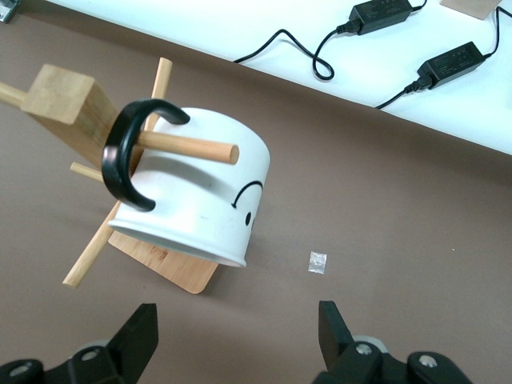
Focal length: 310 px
Q: Relative to the gripper, how far over to the left or right is the small white scrap at pixel (x=317, y=259) in centimeters? Format: JSON Positive means right.
A: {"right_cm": 9.7}
Q: What's the approach-axis offset to the small white scrap at pixel (x=317, y=259) from the fingertips in centimeters? Format: JSON
A: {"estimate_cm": 29.5}
